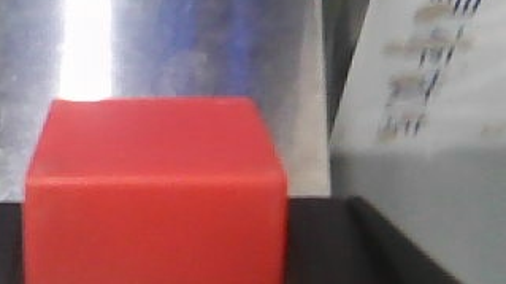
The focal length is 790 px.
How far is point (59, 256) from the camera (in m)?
0.100
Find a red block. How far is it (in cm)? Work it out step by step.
Pixel: (156, 203)
Edges: (24, 253), (283, 253)
Size in pixels = 283 - 24 = 259 px
True size ~ 3.3 cm
Distance from the camera = focal length * true size / size in pixels = 790 * 3.3 / 259 = 10.1 cm
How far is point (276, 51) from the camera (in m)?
0.297
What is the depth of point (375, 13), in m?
0.862
